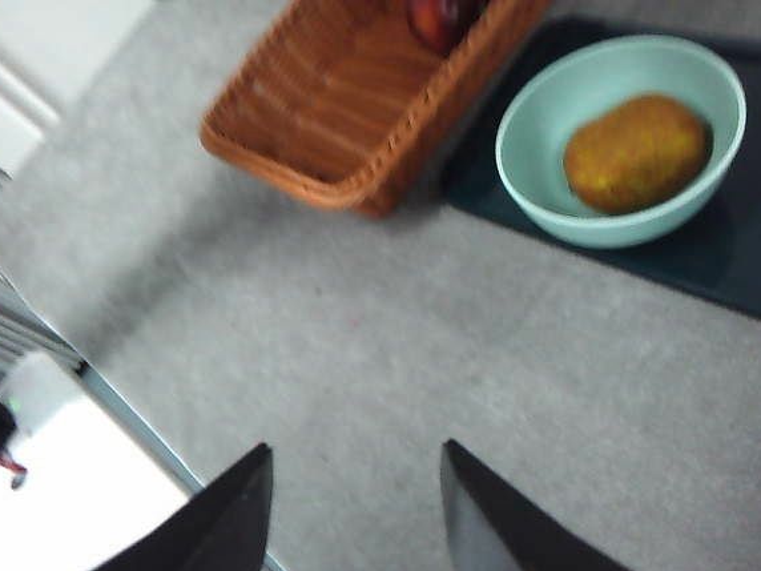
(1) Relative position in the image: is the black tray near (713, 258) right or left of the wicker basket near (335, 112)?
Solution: Right.
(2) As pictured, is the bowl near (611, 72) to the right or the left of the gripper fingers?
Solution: Right.
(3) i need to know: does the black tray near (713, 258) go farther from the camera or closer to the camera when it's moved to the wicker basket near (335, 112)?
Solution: Farther.
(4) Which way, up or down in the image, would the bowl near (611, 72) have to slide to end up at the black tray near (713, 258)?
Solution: Down.
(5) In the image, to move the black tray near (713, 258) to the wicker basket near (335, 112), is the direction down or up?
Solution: Up.
